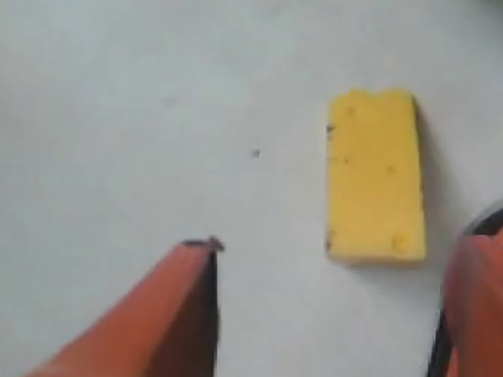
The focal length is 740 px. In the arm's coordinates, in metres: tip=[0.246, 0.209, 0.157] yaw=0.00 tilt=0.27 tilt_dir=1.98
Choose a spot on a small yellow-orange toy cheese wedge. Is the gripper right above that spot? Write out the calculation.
Small yellow-orange toy cheese wedge: at (375, 198)
Where the gripper would land: (381, 144)
Error right in the picture ≈ -0.001 m
Error up in the picture ≈ -0.017 m
Picture right, in the arm's axes = (cos(yaw), sin(yaw)) = (cos(0.00), sin(0.00)) = (1.000, 0.000)
Picture up, in the arm's axes = (-sin(yaw), cos(yaw)) = (0.000, 1.000)
Move = error right × picture right + error up × picture up = -0.001 × (1.000, 0.000) + (-0.017) × (0.000, 1.000) = (-0.001, -0.017) m
New position = tip + move = (0.246, 0.209) + (-0.001, -0.017) = (0.245, 0.192) m
Length of the move = √((-0.001)² + (-0.017)²) = 0.017 m
Lined up (within 0.02 m)? 0.017 < 0.02, so yes
